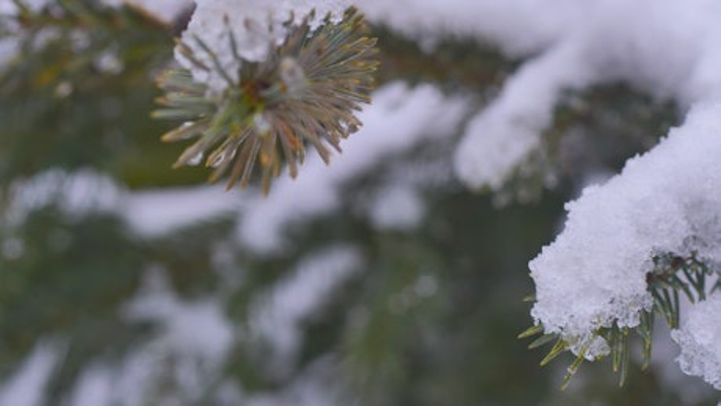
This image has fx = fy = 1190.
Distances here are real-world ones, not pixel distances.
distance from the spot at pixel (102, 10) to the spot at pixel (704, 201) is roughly 17.5 centimetres
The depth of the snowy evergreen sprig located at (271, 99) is 22.9 centimetres.
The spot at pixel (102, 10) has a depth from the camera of 33.1 centimetres.
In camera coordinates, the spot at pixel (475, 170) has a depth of 33.0 centimetres.
